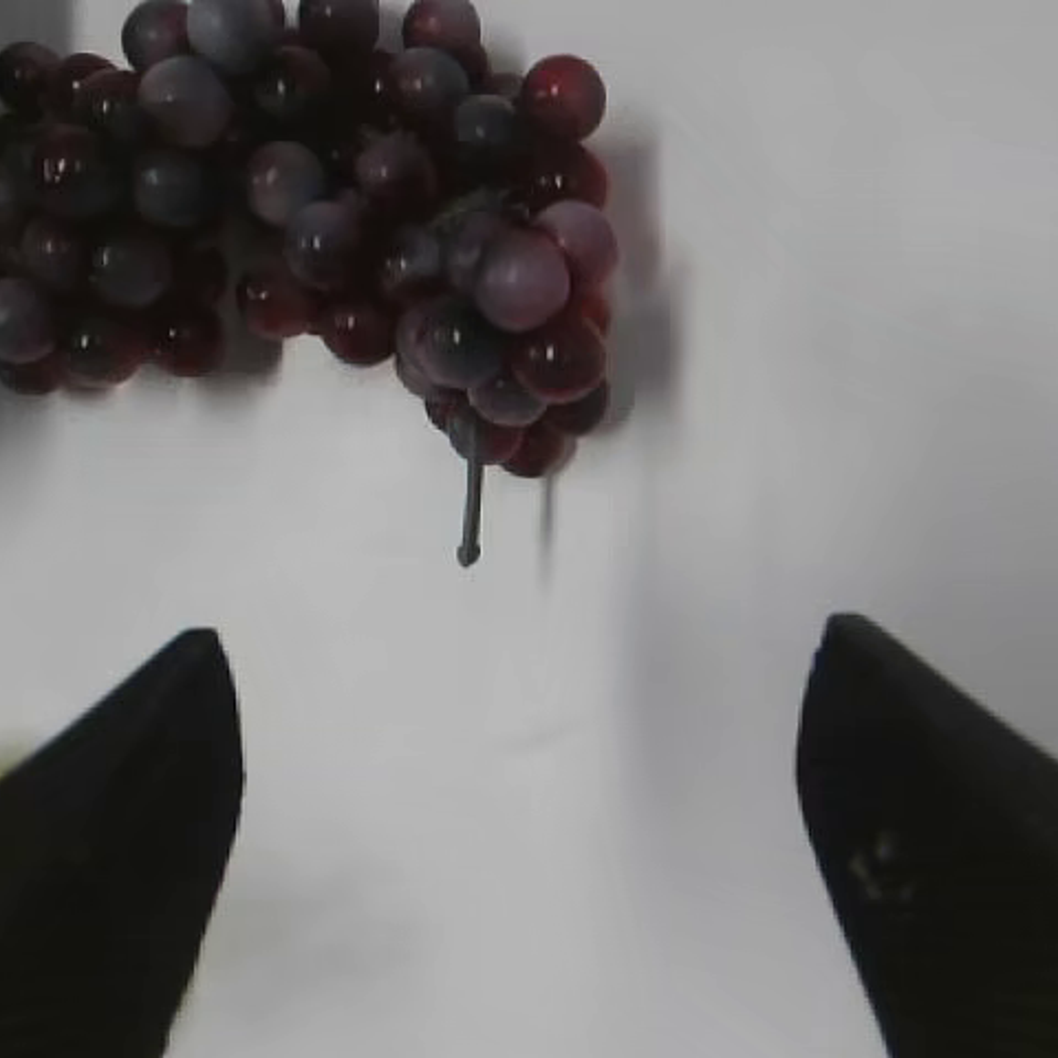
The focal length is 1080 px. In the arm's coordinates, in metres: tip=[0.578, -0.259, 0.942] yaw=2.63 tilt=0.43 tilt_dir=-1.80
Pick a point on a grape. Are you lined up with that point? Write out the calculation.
Grape: pixel (278, 210)
Going straight down, the gripper lands at: (590, 581)
Error right in the image: about -0.063 m
Error up in the image: about 0.083 m
Image right, in the arm's axes = (cos(yaw), sin(yaw)) = (cos(2.63), sin(2.63)) = (-0.872, 0.490)
Image up, in the arm's axes = (-sin(yaw), cos(yaw)) = (-0.490, -0.872)
Move = error right * image right + error up * image up = -0.063 * (-0.872, 0.490) + 0.083 * (-0.490, -0.872) = (0.014, -0.103) m
Target = tip + move = (0.578, -0.259) + (0.014, -0.103) = (0.592, -0.362) m
Distance to move = sqrt(0.014^2 + (-0.103)^2) = 0.104 m
Lined up (within 0.02 m)? 0.104 >= 0.02, so no
